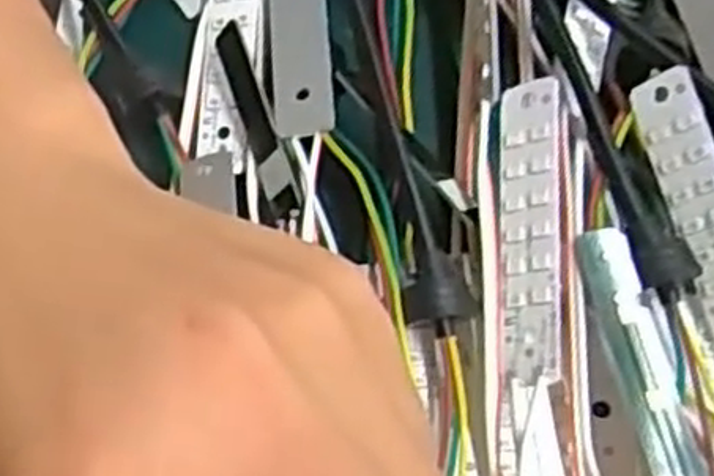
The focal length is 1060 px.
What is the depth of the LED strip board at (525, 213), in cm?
20.2
